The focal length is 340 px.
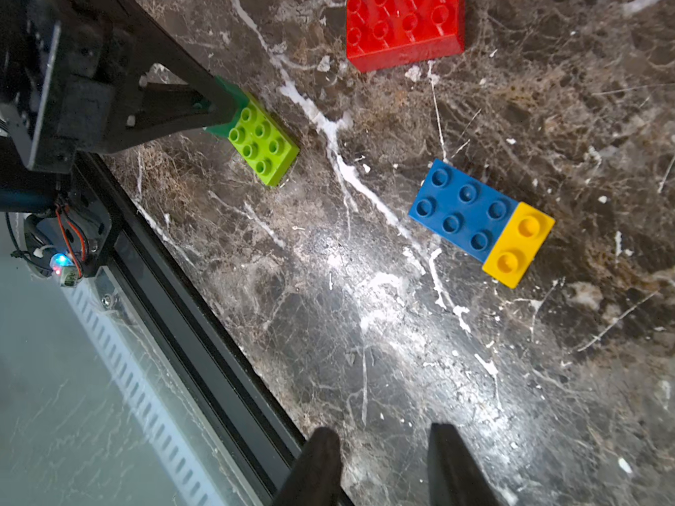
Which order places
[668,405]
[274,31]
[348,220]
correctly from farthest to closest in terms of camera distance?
[274,31] > [348,220] > [668,405]

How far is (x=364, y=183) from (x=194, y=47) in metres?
0.185

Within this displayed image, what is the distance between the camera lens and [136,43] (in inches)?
6.27

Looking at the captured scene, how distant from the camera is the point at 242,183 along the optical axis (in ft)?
0.873

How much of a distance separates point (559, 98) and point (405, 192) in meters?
0.091

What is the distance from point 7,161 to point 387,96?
34.2 centimetres

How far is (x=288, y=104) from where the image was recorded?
242 mm

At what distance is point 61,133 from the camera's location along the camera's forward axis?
156 millimetres

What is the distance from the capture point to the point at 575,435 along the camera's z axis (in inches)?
6.23

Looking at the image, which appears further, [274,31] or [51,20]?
[274,31]

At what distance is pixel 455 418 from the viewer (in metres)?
0.190

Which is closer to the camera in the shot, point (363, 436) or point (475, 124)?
point (475, 124)

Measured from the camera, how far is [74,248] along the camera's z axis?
356 mm

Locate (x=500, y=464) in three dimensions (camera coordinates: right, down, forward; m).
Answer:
(0.090, 0.109, 0.178)

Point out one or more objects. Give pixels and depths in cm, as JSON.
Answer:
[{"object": "red brick", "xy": [404, 15], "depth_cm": 17.3}]

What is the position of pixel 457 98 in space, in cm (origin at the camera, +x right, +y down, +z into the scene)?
(6.8, -8.1, 18.2)

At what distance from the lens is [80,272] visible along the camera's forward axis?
33.0cm
